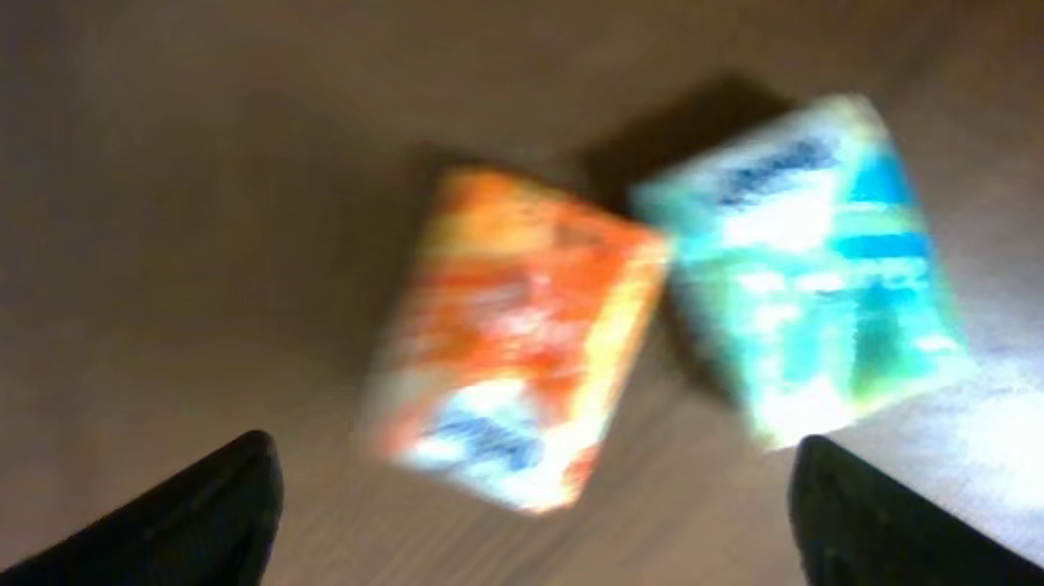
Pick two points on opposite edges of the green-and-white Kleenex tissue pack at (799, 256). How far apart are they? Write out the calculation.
True span ≈ 7.7 cm
Endpoints: (747, 137), (867, 411)
Span in pixels = √((867 − 747)² + (411 − 137)²) = 299 px
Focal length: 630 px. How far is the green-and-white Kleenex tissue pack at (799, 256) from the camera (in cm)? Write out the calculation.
Depth = focal length × true span / span in pixels = 630 × 7.7 / 299 = 16.2 cm
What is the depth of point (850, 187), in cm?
15.4
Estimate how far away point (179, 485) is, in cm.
7.4
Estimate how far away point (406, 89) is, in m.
0.169
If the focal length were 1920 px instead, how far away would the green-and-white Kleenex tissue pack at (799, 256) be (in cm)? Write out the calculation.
Depth = focal length × true span / span in pixels = 1920 × 7.7 / 299 = 49.4 cm
